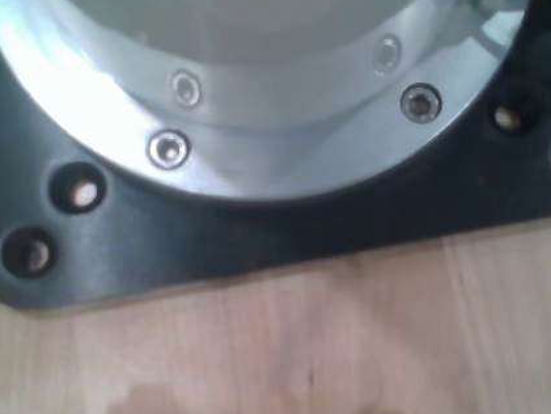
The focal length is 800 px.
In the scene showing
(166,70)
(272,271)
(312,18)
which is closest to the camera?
(312,18)

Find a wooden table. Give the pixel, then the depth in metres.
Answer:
(325, 358), 0.176 metres

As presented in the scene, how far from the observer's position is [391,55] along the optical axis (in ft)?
0.525

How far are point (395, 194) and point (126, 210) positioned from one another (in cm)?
6.0

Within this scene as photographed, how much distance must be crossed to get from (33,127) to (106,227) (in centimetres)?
2.8

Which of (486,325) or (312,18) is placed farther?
(486,325)

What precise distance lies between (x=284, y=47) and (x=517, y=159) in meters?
0.066

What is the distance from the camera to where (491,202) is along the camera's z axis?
0.577 feet

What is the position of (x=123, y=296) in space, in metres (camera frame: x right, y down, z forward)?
(-0.034, 0.020, 0.180)

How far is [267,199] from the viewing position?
0.551ft

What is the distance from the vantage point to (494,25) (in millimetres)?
171

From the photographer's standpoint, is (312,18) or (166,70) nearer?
(312,18)

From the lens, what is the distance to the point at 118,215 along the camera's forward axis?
0.178 m

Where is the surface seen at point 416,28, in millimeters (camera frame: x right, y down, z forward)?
(27, -34, 155)

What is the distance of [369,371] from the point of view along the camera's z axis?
0.175m

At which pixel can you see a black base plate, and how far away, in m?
(287, 240), 0.176 m

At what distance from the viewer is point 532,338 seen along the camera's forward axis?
17.4 cm

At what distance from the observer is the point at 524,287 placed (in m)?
0.176
